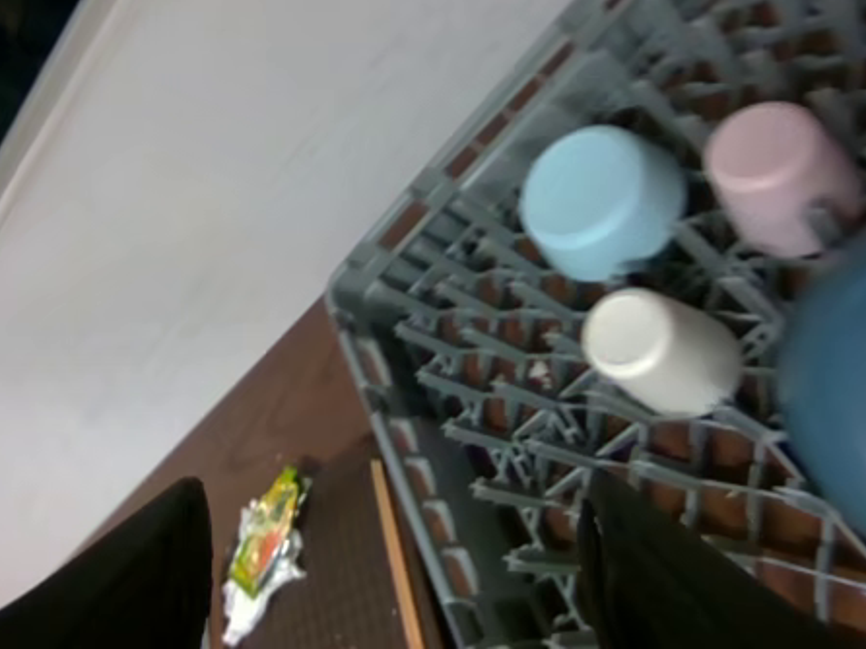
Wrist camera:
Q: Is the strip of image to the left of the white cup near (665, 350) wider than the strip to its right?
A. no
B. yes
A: B
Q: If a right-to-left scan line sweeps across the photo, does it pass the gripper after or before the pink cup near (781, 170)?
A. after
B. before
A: A
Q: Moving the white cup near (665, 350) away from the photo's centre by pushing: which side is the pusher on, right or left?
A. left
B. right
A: A
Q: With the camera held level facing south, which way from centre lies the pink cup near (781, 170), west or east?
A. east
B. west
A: B
